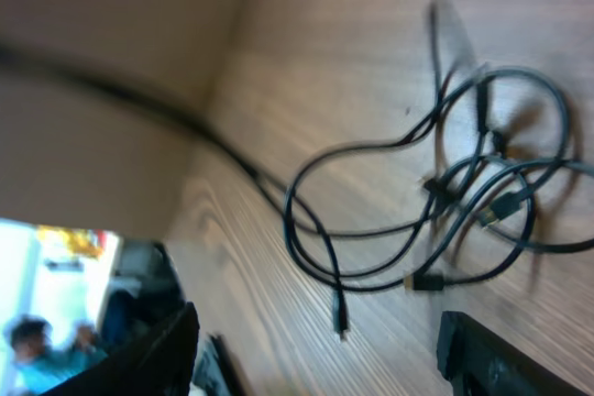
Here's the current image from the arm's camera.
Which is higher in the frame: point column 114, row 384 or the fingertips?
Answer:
The fingertips are higher in the frame.
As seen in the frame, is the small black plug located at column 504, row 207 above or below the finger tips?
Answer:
The small black plug located at column 504, row 207 appears above the finger tips in the frame.
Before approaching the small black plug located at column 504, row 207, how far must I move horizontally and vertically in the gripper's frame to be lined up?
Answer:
Go 5.5 in right and 2.0 in down.
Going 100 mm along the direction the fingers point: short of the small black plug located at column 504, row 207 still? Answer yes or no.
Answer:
Yes.
